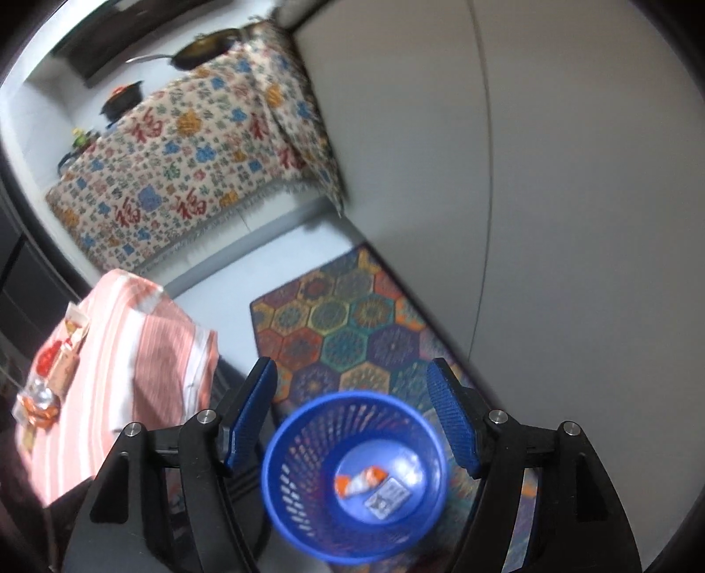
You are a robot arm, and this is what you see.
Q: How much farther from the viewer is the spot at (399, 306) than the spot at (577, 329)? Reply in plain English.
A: The range offset of the spot at (399, 306) beyond the spot at (577, 329) is 0.563 metres.
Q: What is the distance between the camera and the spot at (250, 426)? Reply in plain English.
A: Seen from the camera, the spot at (250, 426) lies at a depth of 0.076 metres.
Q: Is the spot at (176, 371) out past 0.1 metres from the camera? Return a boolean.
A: True
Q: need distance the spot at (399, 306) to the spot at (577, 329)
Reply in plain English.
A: The distance from the spot at (399, 306) to the spot at (577, 329) is 0.570 metres.
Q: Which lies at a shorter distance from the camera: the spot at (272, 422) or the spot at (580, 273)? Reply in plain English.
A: In the depth comparison of the spot at (272, 422) and the spot at (580, 273), the closer one is the spot at (580, 273).
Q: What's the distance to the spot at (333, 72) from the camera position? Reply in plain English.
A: In this image, the depth of the spot at (333, 72) is roughly 0.387 metres.
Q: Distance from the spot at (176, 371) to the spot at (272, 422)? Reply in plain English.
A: The segment joining the spot at (272, 422) and the spot at (176, 371) has a length of 0.396 metres.
